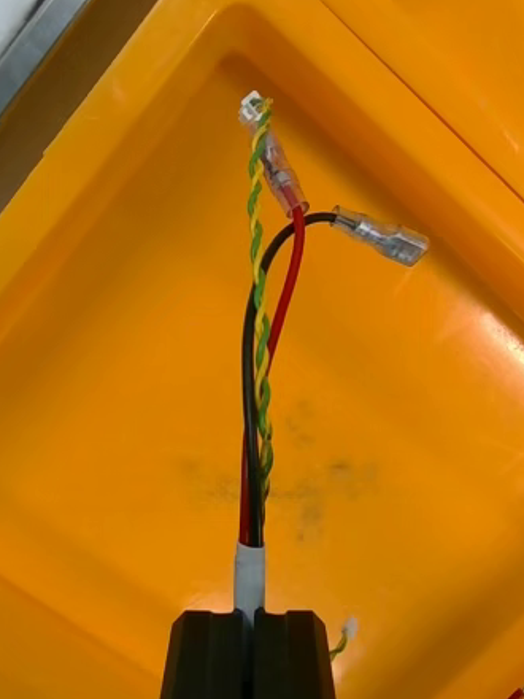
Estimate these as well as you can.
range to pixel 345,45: 192 millimetres
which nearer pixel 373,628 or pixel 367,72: Pixel 367,72
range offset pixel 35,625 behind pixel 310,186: 43 millimetres
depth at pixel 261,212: 269 millimetres
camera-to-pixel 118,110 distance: 193 millimetres
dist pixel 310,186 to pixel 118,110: 100 millimetres
